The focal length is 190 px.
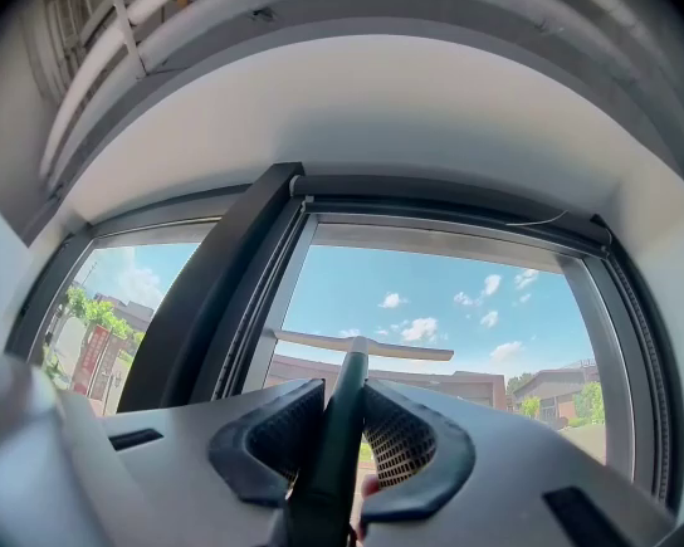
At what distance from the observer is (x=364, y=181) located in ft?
1.115

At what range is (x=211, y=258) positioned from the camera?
0.237m

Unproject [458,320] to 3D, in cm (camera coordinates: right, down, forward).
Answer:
(19.1, 7.4, 27.6)

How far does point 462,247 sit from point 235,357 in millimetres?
435

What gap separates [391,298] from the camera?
0.307m

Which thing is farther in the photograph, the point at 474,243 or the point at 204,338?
the point at 474,243

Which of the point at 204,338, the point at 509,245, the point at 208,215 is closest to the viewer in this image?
the point at 204,338

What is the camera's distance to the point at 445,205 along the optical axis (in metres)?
0.315

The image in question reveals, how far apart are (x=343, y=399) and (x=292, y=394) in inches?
1.29

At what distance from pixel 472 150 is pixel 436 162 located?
83mm

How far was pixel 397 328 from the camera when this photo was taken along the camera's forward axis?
0.911 feet

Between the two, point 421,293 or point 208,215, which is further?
point 208,215

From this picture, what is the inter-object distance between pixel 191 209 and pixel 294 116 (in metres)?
0.445

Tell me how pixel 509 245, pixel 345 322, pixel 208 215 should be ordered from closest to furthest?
pixel 345 322 → pixel 509 245 → pixel 208 215

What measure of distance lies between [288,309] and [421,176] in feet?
1.336

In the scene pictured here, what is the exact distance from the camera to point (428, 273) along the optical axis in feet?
1.081

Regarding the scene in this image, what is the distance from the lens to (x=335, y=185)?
34.7 centimetres

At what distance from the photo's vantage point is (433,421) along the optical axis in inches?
2.14

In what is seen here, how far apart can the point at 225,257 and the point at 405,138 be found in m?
0.402

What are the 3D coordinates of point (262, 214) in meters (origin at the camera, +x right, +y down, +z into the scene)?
(-0.131, -0.098, 0.297)

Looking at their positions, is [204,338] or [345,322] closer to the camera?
[204,338]

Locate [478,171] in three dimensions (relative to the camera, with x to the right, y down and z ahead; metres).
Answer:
(0.310, -0.239, 0.355)

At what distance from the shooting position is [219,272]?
22.0 centimetres
